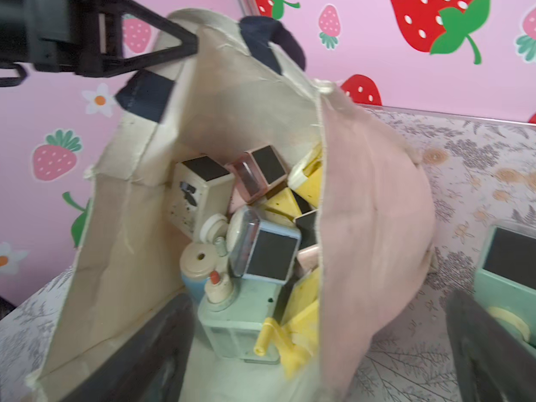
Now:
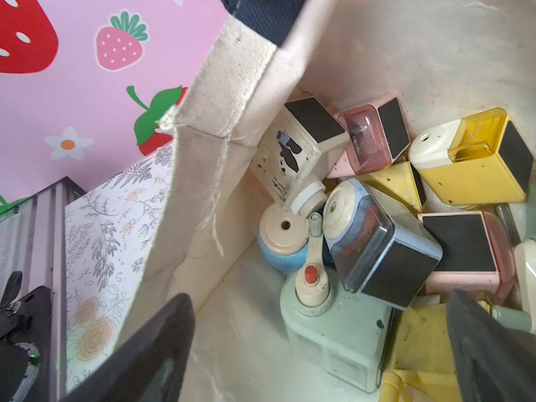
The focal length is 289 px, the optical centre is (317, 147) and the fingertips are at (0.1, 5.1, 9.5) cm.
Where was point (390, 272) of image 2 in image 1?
[264, 253]
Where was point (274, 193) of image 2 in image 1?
[186, 230]
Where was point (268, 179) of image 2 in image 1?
[179, 221]
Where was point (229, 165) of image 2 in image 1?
[134, 198]
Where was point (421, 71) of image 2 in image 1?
[275, 124]
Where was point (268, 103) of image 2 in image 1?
[156, 155]
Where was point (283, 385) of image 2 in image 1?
[209, 384]
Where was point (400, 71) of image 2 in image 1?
[264, 126]
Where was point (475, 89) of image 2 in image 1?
[310, 128]
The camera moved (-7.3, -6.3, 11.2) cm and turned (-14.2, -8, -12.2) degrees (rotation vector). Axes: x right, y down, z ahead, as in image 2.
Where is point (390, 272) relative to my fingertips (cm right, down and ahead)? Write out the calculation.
Match in image 1: (264, 253)
Lens distortion: small
Without the rotation = (264, 253) rotated by (14.2, 8, 12.2) degrees = (294, 168)
Disparity in y = 168 - 272 = -104 px
Pixels from centre = 168 - 147 = 21 px
Depth = (focal length * move down - pixels from centre * move ahead) / disparity = (289 * (-6.3) - 21 * 11.2) / (-104) = (-1820.7 - 235.2) / (-104) = -2055.9 / (-104) = 19.8 cm
Right of the camera: about 5.0 cm
Down from the camera: about 8.0 cm
From the fingertips = (right, down, depth) - fingertips = (5.0, 8.0, 19.8) - (0.1, 5.1, 9.5) = (4.9, 2.9, 10.3) cm
Between the fingers? no
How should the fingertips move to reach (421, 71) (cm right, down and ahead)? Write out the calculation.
Match in image 1: (275, 124)
Lens distortion: small
Without the rotation = (275, 124) rotated by (14.2, 8, 12.2) degrees = (328, 45)
Disparity in x = 328 - 421 = -93 px
Pixels from centre = 328 - 317 = 11 px
Depth = (focal length * move right - pixels from centre * move ahead) / disparity = (289 * (-7.3) - 11 * 11.2) / (-93) = (-2109.7 - 123.2) / (-93) = -2232.9 / (-93) = 24.0 cm
Right of the camera: about 8.6 cm
Down from the camera: about -5.9 cm
From the fingertips = (right, down, depth) - fingertips = (8.6, -5.9, 24.0) - (0.1, 5.1, 9.5) = (8.5, -11.0, 14.5) cm
Between the fingers? no
